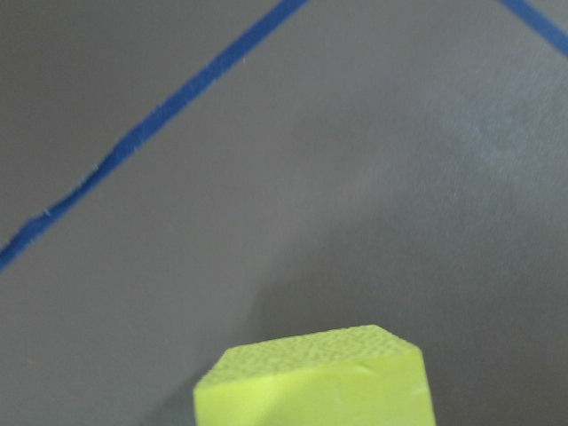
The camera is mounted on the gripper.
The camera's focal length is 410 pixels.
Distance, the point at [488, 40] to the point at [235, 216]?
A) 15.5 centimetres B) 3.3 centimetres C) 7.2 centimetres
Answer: A
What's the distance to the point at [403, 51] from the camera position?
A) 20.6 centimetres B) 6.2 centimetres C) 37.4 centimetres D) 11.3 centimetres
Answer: A
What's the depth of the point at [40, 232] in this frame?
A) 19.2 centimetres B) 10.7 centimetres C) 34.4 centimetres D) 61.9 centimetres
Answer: A
